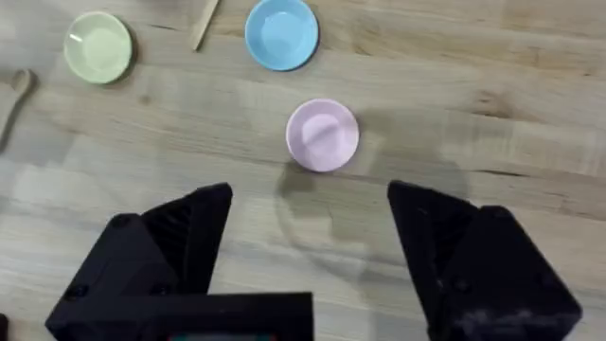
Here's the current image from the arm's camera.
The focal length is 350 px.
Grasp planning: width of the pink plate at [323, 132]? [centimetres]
7.8 cm

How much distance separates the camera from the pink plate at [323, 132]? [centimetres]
37.5 cm

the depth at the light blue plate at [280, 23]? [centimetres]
37.2 cm

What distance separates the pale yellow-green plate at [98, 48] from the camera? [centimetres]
39.4 cm

